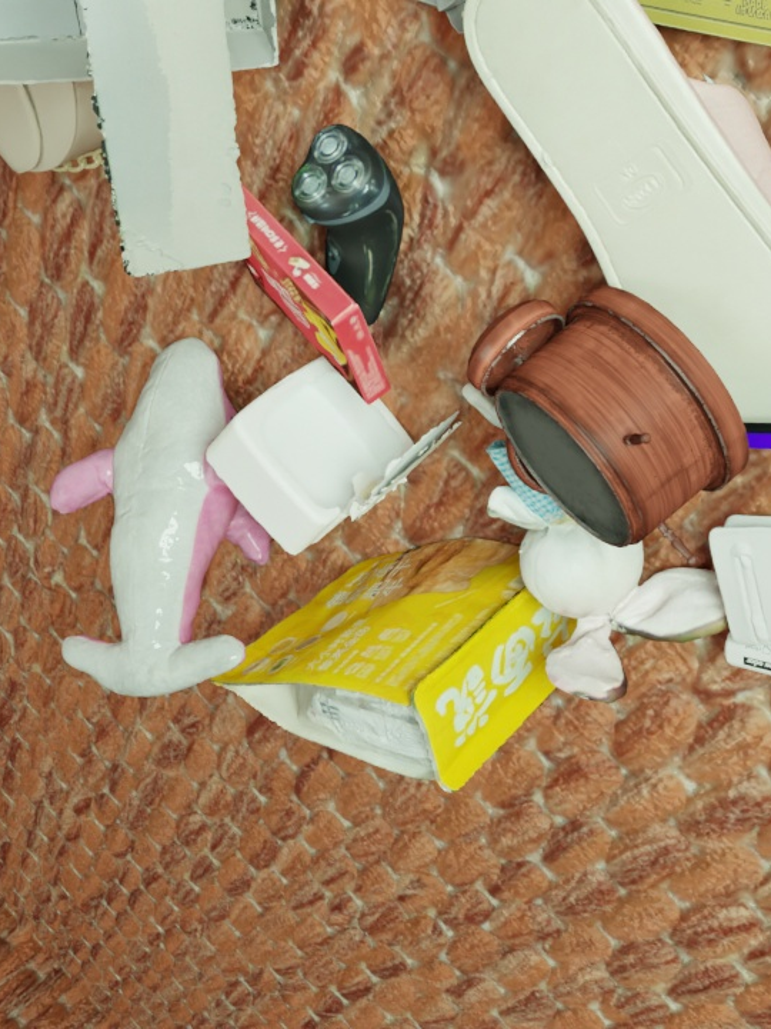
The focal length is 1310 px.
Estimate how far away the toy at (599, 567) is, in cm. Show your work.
Edges: (492, 491), (724, 628)
True size parallel to the image plane ≈ 15.9 cm
Size in the image = √((724 - 492)² + (628 - 491)²) = 269 px
Depth = focal length · true size / size in the image = 1310 · 15.9 / 269 = 77.4 cm
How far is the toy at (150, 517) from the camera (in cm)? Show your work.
Edges: (163, 350), (188, 688)
True size parallel to the image plane ≈ 24.8 cm
Size in the image = √((188 - 163)² + (688 - 350)²) = 339 px
Depth = focal length · true size / size in the image = 1310 · 24.8 / 339 = 95.8 cm
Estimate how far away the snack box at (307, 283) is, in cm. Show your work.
Edges: (244, 190), (376, 400)
True size parallel to the image plane ≈ 15.3 cm
Size in the image = √((376 - 244)² + (400 - 190)²) = 248 px
Depth = focal length · true size / size in the image = 1310 · 15.3 / 248 = 80.8 cm
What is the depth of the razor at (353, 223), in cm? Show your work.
Edges: (314, 136), (388, 291)
True size parallel to the image plane ≈ 10.0 cm
Size in the image = √((388 - 314)² + (291 - 136)²) = 172 px
Depth = focal length · true size / size in the image = 1310 · 10.0 / 172 = 76.2 cm
